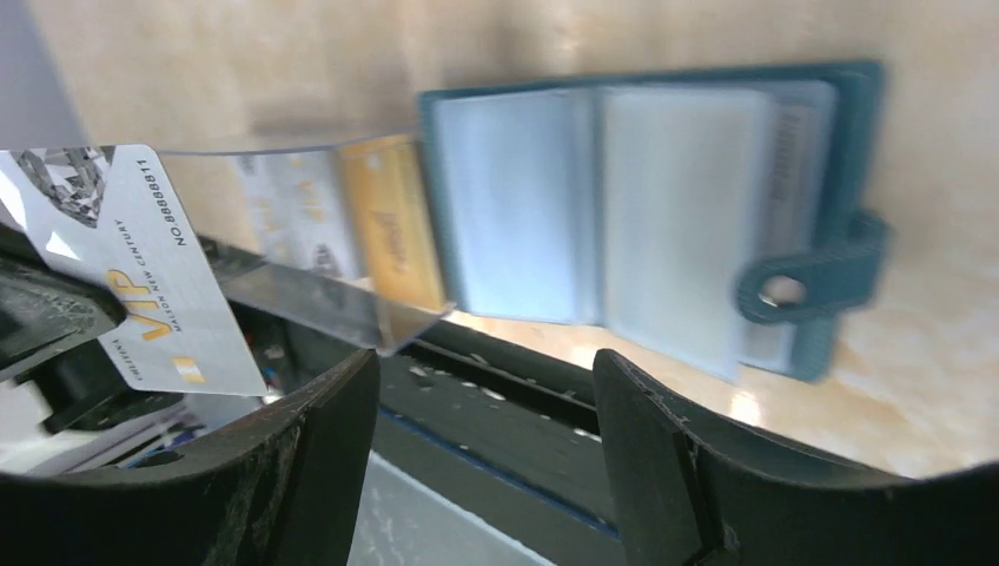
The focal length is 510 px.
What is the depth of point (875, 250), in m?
0.137
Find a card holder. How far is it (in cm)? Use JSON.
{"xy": [736, 252], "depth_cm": 16.0}
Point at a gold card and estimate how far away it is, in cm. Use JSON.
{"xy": [379, 165], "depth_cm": 23.7}
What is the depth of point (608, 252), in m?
0.193
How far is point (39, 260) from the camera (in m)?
0.151
